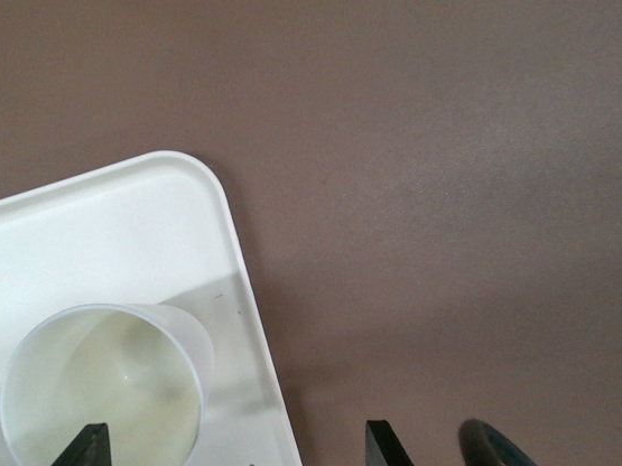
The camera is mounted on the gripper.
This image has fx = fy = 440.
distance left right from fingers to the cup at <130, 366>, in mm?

Left 62 millimeters.

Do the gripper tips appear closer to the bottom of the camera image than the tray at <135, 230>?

Yes.

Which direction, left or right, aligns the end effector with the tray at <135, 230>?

Left.

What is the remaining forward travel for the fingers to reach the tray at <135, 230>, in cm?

8.0 centimeters.

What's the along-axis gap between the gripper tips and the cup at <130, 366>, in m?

0.072 meters.

